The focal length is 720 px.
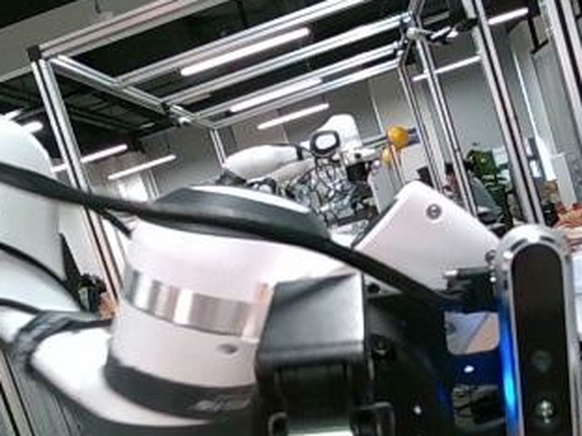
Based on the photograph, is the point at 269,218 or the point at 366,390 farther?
the point at 269,218

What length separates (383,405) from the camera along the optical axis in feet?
0.678

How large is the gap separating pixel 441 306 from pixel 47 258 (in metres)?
0.282

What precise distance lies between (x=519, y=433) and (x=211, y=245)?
143 mm

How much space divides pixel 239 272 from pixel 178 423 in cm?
8.0

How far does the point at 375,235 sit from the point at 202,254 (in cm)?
7.7

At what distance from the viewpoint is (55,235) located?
0.475 m

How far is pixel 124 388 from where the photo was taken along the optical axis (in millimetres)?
332

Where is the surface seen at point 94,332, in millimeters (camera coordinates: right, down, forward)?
(-106, 62, 386)

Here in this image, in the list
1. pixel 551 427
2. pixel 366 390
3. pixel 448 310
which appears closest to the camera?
pixel 366 390

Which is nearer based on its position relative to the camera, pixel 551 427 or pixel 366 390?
pixel 366 390

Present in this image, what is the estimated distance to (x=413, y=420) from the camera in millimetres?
285

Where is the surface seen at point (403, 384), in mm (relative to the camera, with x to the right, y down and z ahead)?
(46, 67, 286)

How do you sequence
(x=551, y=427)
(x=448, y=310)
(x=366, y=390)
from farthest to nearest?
(x=448, y=310)
(x=551, y=427)
(x=366, y=390)

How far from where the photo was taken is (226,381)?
31.8 centimetres

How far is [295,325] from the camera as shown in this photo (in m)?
0.215

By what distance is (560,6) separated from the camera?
121.9 cm

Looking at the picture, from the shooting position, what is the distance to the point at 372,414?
20.0 cm

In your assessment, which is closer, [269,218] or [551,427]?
[551,427]

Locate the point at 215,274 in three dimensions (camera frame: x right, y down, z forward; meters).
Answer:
(-0.032, 0.024, 0.305)

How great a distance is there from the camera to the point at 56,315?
404 mm

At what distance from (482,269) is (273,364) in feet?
0.393

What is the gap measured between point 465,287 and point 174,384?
0.448ft
